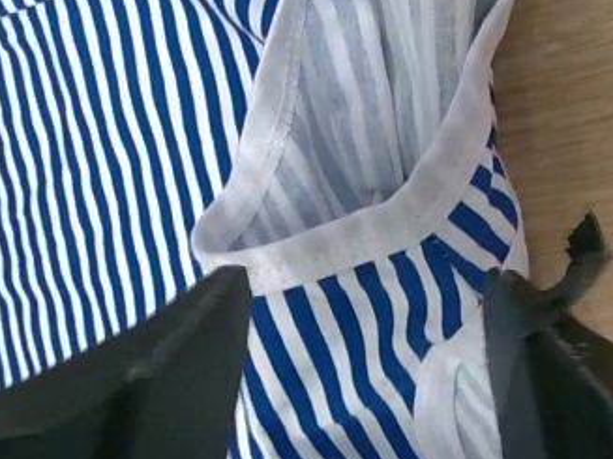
Prompt: left or right to line up w/ the striped cloth at column 218, row 68?
Response: left

Prompt: What's the approach distance from the fingertips to the striped cloth at column 218, row 68? Use centimeters. Digits only.
Response: 10.1

